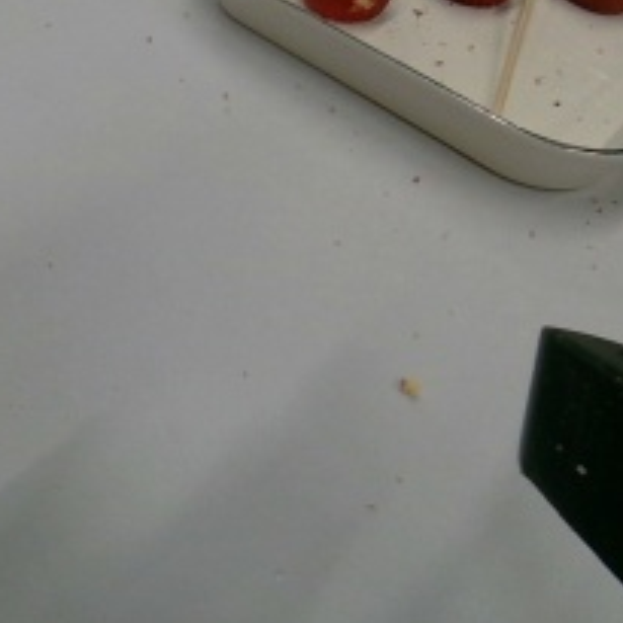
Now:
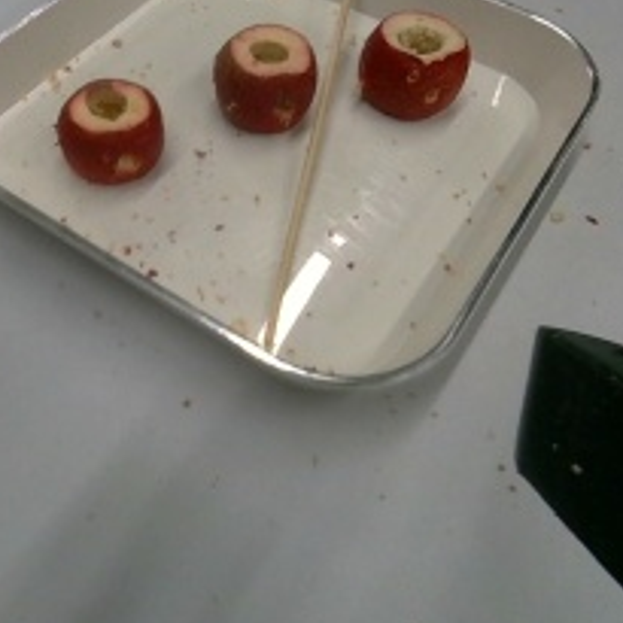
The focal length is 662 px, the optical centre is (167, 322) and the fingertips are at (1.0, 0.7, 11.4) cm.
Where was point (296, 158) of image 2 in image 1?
[503, 27]
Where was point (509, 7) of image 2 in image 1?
out of view
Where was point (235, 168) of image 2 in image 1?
[450, 26]
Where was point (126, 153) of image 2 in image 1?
out of view
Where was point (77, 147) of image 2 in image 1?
out of view
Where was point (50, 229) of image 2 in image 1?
[291, 42]
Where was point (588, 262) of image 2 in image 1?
out of view
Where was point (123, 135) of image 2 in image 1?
out of view
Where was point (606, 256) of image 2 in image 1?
out of view
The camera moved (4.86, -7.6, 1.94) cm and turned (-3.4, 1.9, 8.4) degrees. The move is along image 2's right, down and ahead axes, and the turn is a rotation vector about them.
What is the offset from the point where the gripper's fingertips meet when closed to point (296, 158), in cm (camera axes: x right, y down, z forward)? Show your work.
Same point in image 1: (503, 27)
Lens distortion: small
Without the rotation = (503, 27) rotated by (3.4, -1.9, -8.4) degrees = (436, -62)
Disparity in y = -62 − 158 = -220 px
Pixels from centre = -62 − 322 = -384 px
Depth = (focal length × move down − pixels from centre × move ahead) ÷ disparity = (662 × (-7.6) − (-384) × 1.94) ÷ (-220) = (-5031.2 − (-744.96)) ÷ (-220) = -4286.24 ÷ (-220) = 19.5 cm
Right of the camera = (x − centre x) × depth ÷ focal length = (296 − 167) × 19.5 ÷ 662 = 3.8 cm
Down from the camera = (y − centre y) × depth ÷ focal length = (158 − 322) × 19.5 ÷ 662 = -4.8 cm
From the fingertips = (right, down, depth) − fingertips = (3.8, -4.8, 19.5) − (1.0, 0.7, 11.4) = (2.8, -5.5, 8.1) cm
Between the fingers? no
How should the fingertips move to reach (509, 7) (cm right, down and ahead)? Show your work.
Same point in image 1: out of view, so can't triangulate
Depth by eye ≈ 20.1 cm
Right of the camera ≈ 10.5 cm
Down from the camera ≈ -9.7 cm
From the fingertips = (right, down, depth) − fingertips = (10.5, -9.7, 20.1) − (1.0, 0.7, 11.4) = (9.5, -10.4, 8.7) cm
Between the fingers? no
